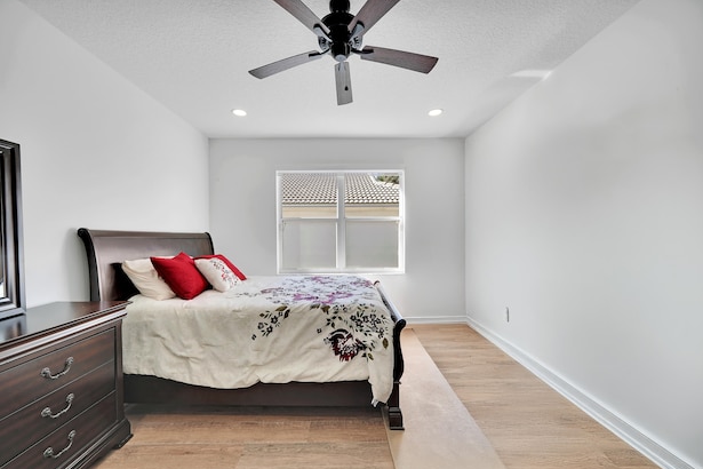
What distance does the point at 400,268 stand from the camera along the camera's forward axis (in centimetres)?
440

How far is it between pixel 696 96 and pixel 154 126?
3763 millimetres

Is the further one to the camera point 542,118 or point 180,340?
point 542,118

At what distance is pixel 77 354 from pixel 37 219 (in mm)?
887

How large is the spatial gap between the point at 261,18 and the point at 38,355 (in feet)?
6.45

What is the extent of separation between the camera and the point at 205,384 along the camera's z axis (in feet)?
6.86

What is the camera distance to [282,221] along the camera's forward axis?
4414mm

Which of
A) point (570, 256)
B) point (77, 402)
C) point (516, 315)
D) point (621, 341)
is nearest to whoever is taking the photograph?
point (77, 402)

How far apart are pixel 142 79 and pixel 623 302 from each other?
147 inches

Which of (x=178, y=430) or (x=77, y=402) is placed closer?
(x=77, y=402)

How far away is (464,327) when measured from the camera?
13.6 feet

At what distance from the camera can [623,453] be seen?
6.02ft

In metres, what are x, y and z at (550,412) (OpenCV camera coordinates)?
(1.35, 1.20, 2.24)

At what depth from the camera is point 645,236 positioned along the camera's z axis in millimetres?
1823

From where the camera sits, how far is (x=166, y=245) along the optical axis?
3.00 meters

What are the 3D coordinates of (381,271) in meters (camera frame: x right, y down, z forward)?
(0.39, 0.49, 4.37)

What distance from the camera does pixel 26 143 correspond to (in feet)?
5.86

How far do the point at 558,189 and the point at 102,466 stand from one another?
3430 mm

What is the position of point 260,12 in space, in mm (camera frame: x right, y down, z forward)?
(-508, -1233, 1811)

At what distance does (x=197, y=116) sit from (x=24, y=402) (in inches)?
113

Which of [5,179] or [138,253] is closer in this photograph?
[5,179]

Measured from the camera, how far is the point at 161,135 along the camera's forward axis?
123 inches

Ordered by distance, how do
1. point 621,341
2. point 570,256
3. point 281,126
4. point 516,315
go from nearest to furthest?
point 621,341
point 570,256
point 516,315
point 281,126
